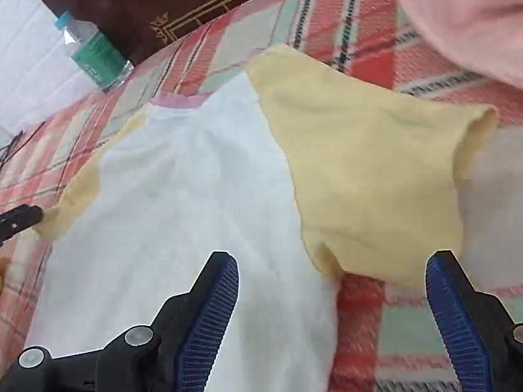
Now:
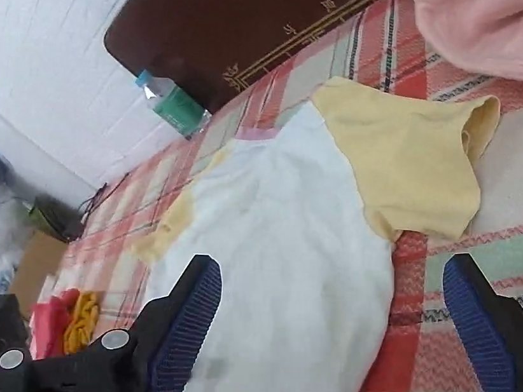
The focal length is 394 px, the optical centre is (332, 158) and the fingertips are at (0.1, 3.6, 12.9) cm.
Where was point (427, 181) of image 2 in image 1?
[391, 203]
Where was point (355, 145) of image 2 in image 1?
[295, 136]
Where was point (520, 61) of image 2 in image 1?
out of view
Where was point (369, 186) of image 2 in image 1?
[310, 195]
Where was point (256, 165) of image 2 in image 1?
[173, 140]
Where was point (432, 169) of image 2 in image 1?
[399, 187]
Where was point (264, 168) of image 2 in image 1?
[182, 145]
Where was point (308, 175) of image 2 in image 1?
[233, 164]
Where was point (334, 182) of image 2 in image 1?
[265, 180]
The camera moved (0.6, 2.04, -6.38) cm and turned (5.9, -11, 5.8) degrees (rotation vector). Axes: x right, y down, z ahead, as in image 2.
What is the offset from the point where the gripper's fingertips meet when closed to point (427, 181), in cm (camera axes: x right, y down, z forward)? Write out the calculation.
In image 1: (391, 203)
Lens distortion: small
Corrected for the turn = (391, 203) rotated by (-5.9, 11, -5.8) degrees = (480, 238)
Parallax in y = 238 - 181 = 57 px
Pixels from centre = 238 - 158 = 80 px
Depth = (focal length * move down - pixels from centre * move ahead) / parallax = (394 * 2.04 - 80 * (-6.38)) / 57 = (803.76 - (-510.4)) / 57 = 1314.16 / 57 = 23.1 cm
Right of the camera: about 5.7 cm
Down from the camera: about 1.4 cm
From the fingertips = (right, down, depth) - fingertips = (5.7, 1.4, 23.1) - (0.1, 3.6, 12.9) = (5.6, -2.2, 10.2) cm
Between the fingers? no
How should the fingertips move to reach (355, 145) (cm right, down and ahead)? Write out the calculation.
In image 1: (295, 136)
Lens distortion: small
Corrected for the turn = (295, 136) rotated by (-5.9, 11, -5.8) degrees = (371, 177)
Parallax in y = 177 - 145 = 32 px
Pixels from centre = 177 - 158 = 19 px
Depth = (focal length * move down - pixels from centre * move ahead) / parallax = (394 * 2.04 - 19 * (-6.38)) / 32 = (803.76 - (-121.22)) / 32 = 924.98 / 32 = 28.9 cm
Right of the camera = (x - centre x) * depth / focal length = (355 - 332) * 28.9 / 394 = 1.7 cm
Down from the camera = (y - centre y) * depth / focal length = (145 - 158) * 28.9 / 394 = -1.0 cm
From the fingertips = (right, down, depth) - fingertips = (1.7, -1.0, 28.9) - (0.1, 3.6, 12.9) = (1.6, -4.6, 16.0) cm
Between the fingers? no
